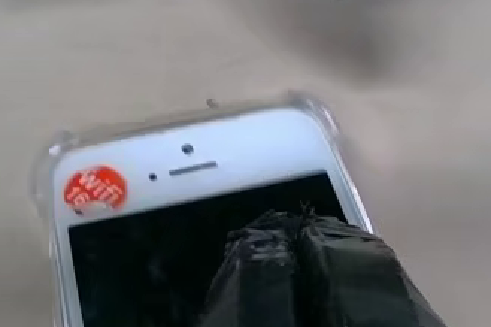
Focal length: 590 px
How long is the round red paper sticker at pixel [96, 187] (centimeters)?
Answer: 1.1 centimeters
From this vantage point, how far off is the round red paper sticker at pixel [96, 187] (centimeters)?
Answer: 11.1 centimeters
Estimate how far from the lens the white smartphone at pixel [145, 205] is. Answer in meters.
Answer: 0.109 meters
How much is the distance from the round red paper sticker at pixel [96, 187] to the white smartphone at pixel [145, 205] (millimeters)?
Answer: 10 millimeters
